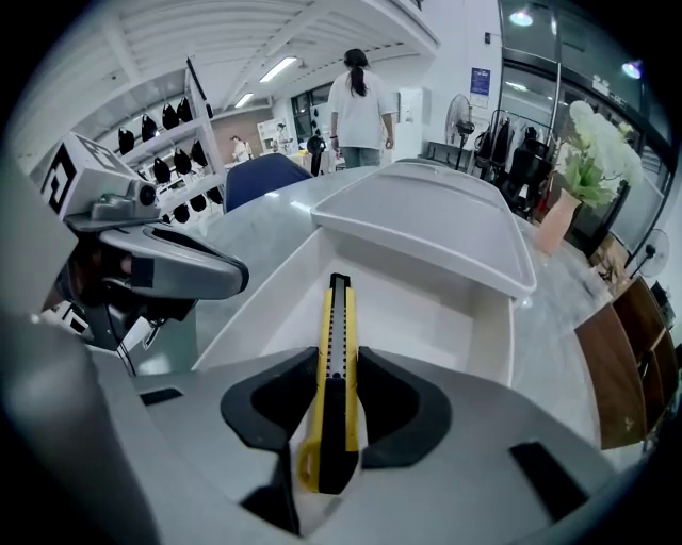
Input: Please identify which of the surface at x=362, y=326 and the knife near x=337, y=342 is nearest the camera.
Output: the knife near x=337, y=342
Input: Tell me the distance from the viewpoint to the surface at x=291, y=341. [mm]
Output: 132 mm
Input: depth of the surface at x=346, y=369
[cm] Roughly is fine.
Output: 10 cm
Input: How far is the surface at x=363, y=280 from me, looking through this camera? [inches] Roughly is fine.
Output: 7 in
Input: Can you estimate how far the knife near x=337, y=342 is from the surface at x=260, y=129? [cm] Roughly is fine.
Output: 525 cm
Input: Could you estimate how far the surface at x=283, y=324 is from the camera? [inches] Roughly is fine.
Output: 6 in
